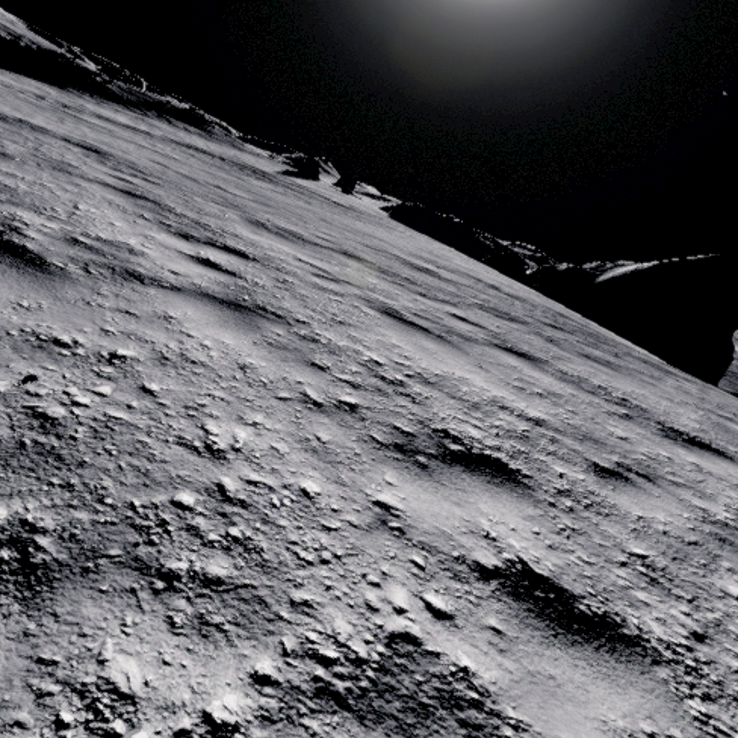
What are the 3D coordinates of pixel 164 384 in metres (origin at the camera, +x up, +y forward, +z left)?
(-0.08, 2.28, 1.01)

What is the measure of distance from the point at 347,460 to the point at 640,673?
136 centimetres

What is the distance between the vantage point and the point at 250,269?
17.0ft

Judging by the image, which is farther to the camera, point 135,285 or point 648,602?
point 135,285

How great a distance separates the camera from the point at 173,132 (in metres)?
26.8

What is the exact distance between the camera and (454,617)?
1688 mm

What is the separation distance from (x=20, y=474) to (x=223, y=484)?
2.18 ft

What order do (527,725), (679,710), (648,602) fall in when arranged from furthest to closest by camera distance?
1. (648,602)
2. (679,710)
3. (527,725)

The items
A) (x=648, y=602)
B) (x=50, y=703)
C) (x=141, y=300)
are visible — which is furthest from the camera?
(x=141, y=300)

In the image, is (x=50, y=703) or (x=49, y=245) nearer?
(x=50, y=703)

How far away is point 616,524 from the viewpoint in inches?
116

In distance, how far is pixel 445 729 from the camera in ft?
4.26

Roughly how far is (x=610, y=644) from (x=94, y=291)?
3268 millimetres

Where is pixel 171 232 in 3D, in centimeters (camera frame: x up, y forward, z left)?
(158, 538, 229)

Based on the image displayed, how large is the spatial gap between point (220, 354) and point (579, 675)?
2.28 meters

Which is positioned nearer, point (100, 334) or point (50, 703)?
point (50, 703)

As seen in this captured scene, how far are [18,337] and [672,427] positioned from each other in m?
6.53

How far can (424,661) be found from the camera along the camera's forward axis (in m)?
1.47

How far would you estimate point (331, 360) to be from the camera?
356 cm

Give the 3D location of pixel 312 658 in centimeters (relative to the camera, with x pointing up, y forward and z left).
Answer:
(-79, 131, 16)

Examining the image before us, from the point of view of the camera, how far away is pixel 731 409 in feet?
31.9

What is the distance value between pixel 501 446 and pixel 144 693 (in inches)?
105

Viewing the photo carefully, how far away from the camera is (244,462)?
199 centimetres
